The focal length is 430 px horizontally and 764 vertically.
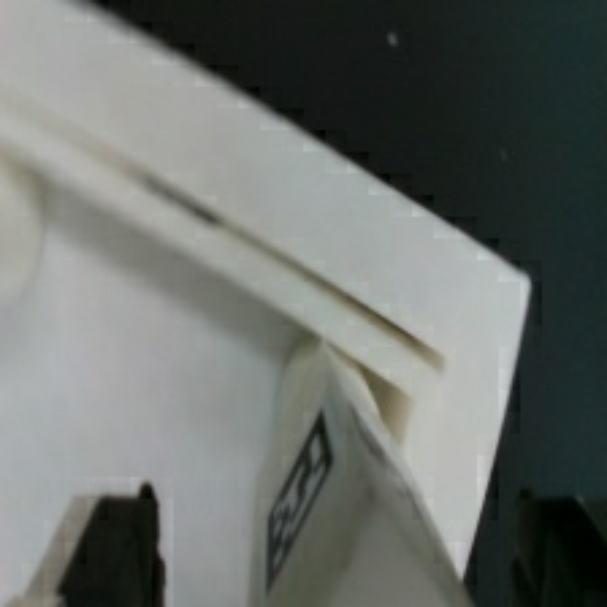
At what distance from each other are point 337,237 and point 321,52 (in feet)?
0.145

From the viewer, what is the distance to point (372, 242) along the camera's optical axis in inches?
4.72

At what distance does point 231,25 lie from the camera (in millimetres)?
141

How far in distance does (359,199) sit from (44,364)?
108 mm

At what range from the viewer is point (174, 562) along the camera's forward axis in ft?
0.492

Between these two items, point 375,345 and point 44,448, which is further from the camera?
point 44,448

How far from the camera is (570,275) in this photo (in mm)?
155

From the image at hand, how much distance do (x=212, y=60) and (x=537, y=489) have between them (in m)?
0.145

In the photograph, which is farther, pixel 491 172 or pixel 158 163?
pixel 491 172

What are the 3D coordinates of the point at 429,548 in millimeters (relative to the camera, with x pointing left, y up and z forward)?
(-20, -23, 70)

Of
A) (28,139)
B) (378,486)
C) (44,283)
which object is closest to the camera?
(378,486)

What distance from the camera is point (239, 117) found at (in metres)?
0.115

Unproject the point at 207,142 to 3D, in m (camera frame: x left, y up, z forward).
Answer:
(0.027, 0.024, 0.115)

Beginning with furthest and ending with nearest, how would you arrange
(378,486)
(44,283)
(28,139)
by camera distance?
(44,283), (28,139), (378,486)

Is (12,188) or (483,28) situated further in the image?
(483,28)

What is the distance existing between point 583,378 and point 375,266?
0.093 m

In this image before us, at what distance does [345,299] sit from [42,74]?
0.087 metres

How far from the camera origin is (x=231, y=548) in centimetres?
15.1

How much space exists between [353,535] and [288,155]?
0.069 meters

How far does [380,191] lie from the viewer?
119 millimetres

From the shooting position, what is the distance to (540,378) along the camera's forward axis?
157 millimetres

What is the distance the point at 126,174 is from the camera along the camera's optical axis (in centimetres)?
11.4

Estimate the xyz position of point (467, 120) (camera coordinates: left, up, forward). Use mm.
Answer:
(-55, 35, 148)
